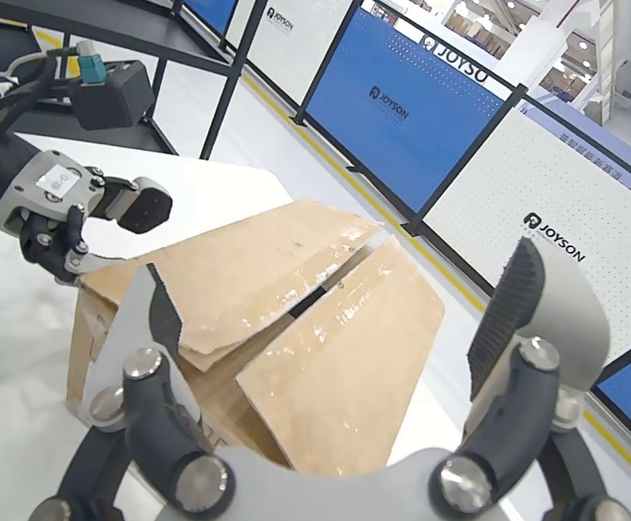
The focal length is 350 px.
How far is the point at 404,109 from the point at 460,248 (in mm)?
1065

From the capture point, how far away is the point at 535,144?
6.458 feet

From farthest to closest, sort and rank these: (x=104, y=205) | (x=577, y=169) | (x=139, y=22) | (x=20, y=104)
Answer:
(x=577, y=169) > (x=139, y=22) > (x=104, y=205) > (x=20, y=104)

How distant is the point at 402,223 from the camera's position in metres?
2.493

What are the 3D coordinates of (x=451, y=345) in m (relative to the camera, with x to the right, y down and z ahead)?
(0.650, 0.444, 1.727)

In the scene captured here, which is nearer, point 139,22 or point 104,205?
point 104,205

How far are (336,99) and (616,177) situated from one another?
6.512 feet

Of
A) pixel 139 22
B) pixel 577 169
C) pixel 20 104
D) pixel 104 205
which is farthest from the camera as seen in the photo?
pixel 577 169

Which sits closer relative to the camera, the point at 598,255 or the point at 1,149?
the point at 1,149

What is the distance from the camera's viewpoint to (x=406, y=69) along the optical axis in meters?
2.303

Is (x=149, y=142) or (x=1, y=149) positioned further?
(x=149, y=142)

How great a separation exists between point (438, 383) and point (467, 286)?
102.5 cm

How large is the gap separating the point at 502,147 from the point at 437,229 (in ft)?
2.303

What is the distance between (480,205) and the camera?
7.377 ft

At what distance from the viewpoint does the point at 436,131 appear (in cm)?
228.0

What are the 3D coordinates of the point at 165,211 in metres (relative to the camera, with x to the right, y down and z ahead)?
(-0.153, -0.045, 0.362)

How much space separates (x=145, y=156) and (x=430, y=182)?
207.9cm

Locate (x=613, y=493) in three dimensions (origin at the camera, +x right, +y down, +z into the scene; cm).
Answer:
(135.7, 108.2, 151.7)

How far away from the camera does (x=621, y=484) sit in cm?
159.1

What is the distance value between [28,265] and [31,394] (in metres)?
0.151

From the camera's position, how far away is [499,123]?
206.9 cm

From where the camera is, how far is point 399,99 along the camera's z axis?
2.383 meters

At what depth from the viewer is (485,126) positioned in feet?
6.832
